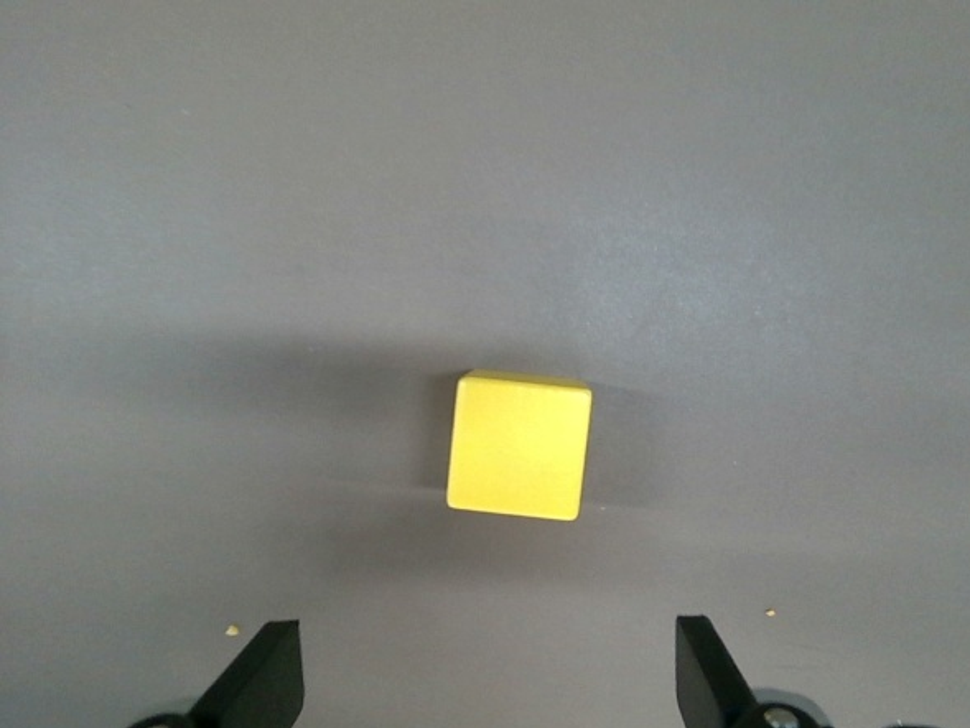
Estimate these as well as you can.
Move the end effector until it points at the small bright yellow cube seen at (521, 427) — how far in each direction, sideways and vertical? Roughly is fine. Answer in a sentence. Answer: Before approaching the small bright yellow cube seen at (521, 427), the arm must first move 1 cm right and 4 cm up.
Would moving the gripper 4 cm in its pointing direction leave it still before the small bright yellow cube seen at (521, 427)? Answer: Yes
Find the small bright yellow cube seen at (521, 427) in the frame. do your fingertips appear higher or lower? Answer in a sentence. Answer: The fingertips are lower in the frame.
